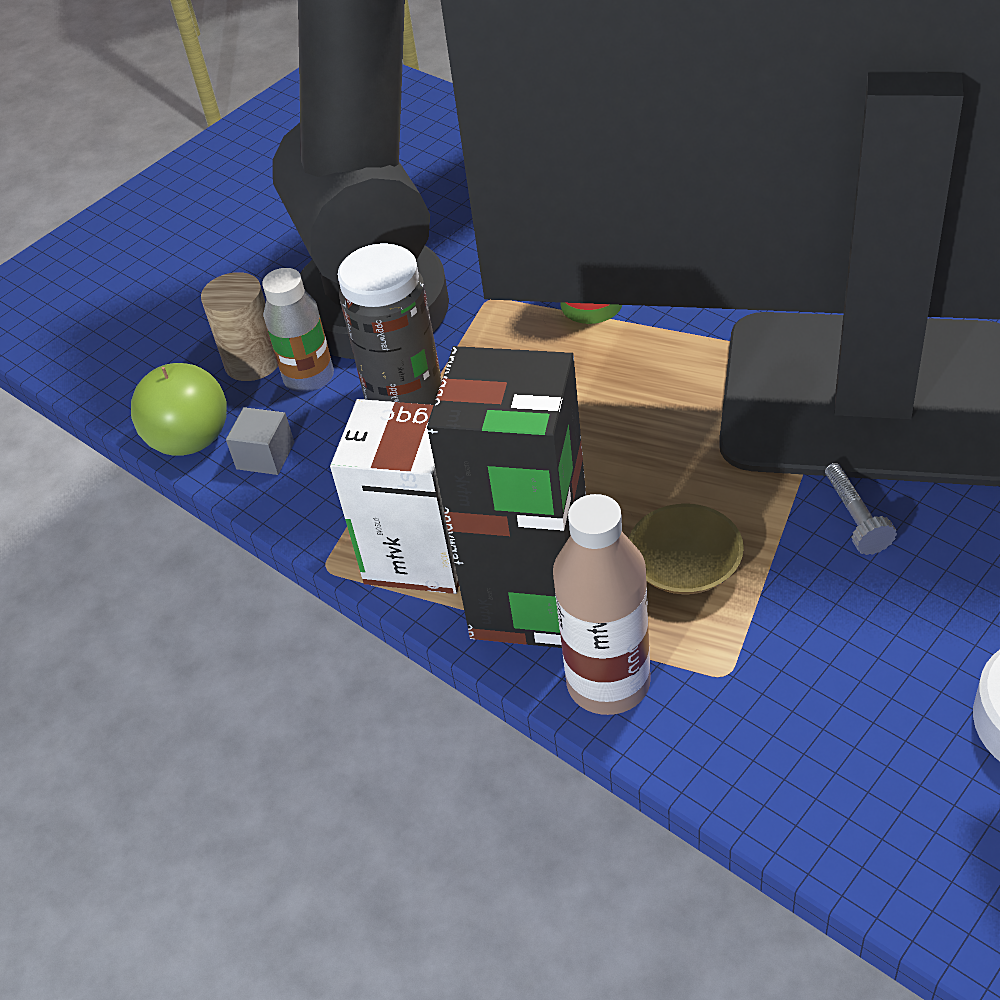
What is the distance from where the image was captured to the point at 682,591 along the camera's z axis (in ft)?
3.026

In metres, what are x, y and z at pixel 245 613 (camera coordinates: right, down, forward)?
(-0.332, 0.148, 1.808)

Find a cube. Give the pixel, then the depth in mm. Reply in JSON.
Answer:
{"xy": [260, 440], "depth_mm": 1042}

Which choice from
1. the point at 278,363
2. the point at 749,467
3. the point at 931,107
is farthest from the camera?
the point at 278,363

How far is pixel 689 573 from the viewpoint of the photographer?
954 mm

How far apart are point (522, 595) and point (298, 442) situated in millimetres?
281

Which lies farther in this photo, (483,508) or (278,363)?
(278,363)

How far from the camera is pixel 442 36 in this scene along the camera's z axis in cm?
273.1

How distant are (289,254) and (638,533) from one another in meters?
0.473

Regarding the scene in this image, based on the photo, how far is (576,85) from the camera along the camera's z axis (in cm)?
89.3

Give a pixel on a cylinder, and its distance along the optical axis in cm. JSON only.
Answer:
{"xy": [239, 325], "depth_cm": 109.8}

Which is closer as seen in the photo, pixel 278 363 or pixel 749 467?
pixel 749 467

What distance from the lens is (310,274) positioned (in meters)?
1.170

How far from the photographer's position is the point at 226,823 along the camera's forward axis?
5.259ft

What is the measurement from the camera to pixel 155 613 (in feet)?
5.985

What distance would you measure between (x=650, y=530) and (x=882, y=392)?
202 mm

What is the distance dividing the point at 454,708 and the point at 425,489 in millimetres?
828

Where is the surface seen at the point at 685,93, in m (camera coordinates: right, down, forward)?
(0.118, -0.259, 0.883)

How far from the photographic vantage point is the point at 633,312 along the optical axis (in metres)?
1.148
